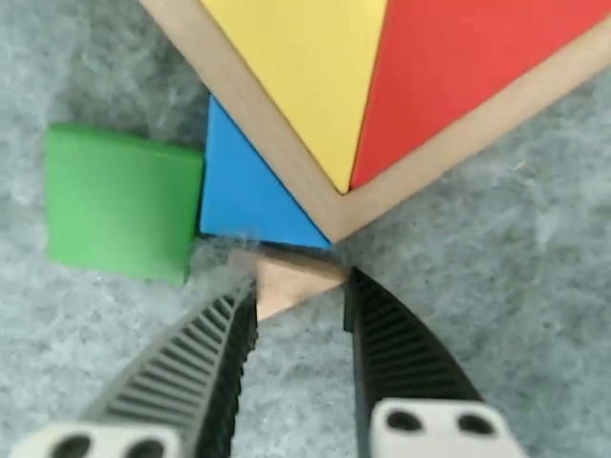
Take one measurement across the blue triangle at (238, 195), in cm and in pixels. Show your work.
True size ≈ 2.2 cm
Endpoints: (199, 228), (271, 170)
Size in the image = √((271 − 199)² + (228 − 170)²) = 92 px
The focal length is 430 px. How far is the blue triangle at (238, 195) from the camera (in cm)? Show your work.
Distance = focal length × true size ÷ size in the image = 430 × 2.2 ÷ 92 = 10.3 cm
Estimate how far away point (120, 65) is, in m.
0.102
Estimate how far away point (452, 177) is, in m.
0.106
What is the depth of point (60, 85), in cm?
10.4
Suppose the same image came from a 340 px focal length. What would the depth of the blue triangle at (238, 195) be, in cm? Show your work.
Distance = focal length × true size ÷ size in the image = 340 × 2.2 ÷ 92 = 8.1 cm
